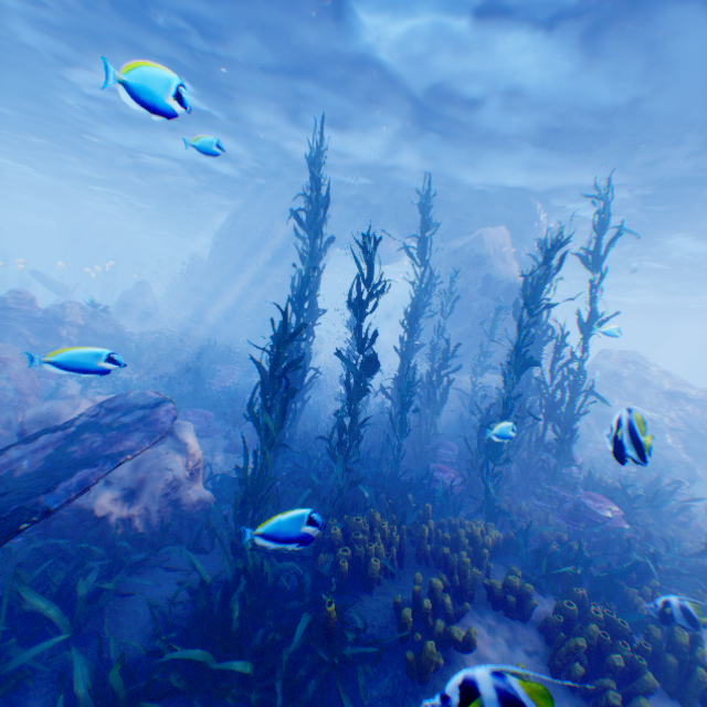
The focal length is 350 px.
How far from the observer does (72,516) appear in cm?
564

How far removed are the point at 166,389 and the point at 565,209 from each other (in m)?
22.2

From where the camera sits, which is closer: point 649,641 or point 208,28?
point 649,641

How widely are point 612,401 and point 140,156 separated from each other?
2991 cm

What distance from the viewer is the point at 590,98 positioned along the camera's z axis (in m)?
11.2

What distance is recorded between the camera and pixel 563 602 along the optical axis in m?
4.64

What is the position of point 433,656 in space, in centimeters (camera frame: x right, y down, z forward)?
(87, 330, 384)

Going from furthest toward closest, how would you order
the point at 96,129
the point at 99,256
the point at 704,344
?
the point at 704,344 → the point at 99,256 → the point at 96,129

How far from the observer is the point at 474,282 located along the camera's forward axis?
1666 centimetres

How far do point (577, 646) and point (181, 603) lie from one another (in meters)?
4.90

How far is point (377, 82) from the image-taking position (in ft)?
39.9

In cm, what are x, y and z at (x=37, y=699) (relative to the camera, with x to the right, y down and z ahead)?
(-319, 349, 356)

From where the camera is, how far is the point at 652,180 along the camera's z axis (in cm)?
1520

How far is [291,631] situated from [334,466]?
231cm

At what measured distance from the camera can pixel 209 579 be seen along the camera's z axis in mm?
4863

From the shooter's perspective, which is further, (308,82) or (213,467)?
(308,82)

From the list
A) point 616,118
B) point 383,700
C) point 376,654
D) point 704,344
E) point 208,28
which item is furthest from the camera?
point 704,344

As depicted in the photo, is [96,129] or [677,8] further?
[96,129]

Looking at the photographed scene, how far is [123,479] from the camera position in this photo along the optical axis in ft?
20.2

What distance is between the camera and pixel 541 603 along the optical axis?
5297 mm

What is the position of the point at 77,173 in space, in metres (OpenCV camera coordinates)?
(-22.31, -14.53, 28.61)

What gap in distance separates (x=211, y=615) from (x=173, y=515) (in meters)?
2.62

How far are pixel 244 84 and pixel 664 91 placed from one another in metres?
13.9
